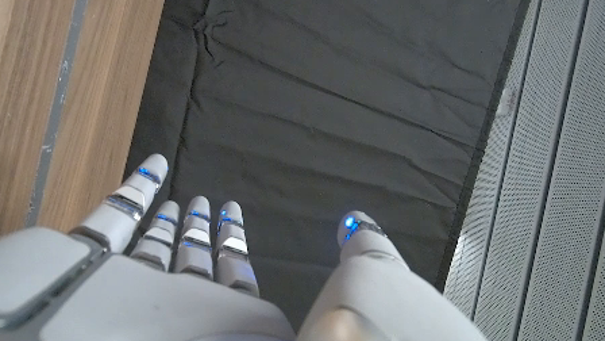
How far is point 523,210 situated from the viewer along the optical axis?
4.923 ft

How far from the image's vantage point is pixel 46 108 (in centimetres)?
20.1

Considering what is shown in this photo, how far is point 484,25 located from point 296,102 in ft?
1.801

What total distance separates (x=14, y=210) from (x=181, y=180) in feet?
1.329

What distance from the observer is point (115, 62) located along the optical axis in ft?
1.064

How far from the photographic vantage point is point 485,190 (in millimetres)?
1672

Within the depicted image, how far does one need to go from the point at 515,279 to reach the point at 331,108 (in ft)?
4.053

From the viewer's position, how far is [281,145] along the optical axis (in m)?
0.684

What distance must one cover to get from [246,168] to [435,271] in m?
0.589

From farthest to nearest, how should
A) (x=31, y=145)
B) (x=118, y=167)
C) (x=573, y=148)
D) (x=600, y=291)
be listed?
(x=573, y=148), (x=600, y=291), (x=118, y=167), (x=31, y=145)

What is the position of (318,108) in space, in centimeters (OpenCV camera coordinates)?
(2.9, -12.8, 72.1)

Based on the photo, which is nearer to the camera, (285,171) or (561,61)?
(285,171)

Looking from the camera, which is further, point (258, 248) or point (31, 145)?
point (258, 248)

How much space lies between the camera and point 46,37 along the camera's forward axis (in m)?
0.187

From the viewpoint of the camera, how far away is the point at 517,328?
1.368m

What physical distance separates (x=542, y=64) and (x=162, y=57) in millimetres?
1711

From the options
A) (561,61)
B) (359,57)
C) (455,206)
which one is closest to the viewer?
(359,57)

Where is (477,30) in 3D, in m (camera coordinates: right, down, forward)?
(0.432, -0.324, 0.890)

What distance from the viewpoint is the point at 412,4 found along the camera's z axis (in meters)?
0.823

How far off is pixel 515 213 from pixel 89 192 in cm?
170.1

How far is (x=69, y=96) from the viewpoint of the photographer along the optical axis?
232 millimetres

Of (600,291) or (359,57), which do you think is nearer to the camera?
(359,57)

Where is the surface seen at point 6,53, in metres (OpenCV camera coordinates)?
(-0.170, -0.063, 0.151)
